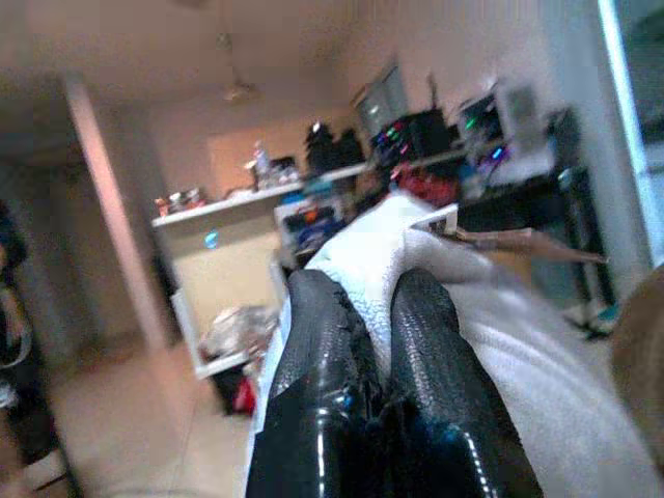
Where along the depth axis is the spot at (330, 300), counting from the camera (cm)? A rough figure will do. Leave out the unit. 8
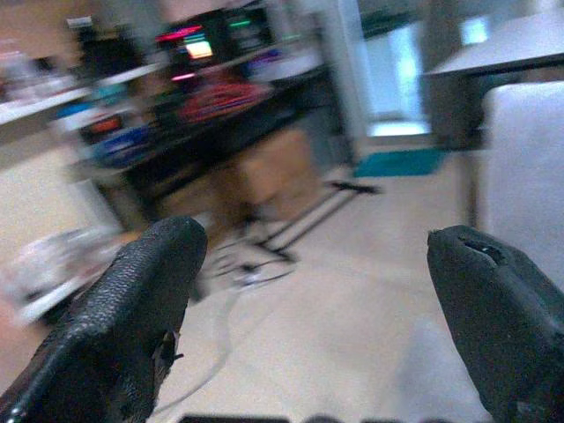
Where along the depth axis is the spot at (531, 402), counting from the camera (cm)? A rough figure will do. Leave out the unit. 6
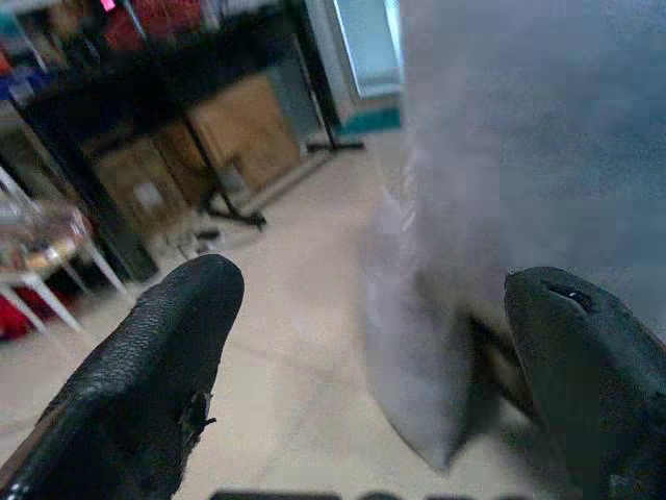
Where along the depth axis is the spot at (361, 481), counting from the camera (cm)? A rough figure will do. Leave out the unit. 71
